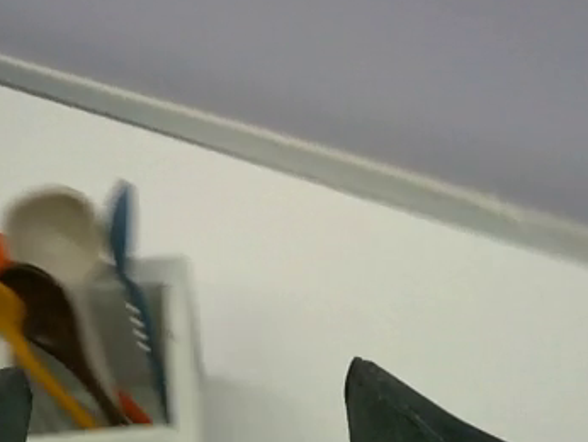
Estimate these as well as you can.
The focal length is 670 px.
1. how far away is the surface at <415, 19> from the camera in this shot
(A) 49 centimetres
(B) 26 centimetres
(A)
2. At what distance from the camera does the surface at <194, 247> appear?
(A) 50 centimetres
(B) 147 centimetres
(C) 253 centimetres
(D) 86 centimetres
(A)
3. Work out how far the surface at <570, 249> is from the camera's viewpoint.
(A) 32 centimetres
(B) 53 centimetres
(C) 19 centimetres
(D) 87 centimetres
(B)
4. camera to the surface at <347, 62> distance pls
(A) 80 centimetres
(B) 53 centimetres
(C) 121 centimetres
(B)
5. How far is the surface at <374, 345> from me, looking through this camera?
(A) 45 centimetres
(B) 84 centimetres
(A)
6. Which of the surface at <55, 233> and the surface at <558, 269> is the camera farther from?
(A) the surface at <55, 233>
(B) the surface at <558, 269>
(B)
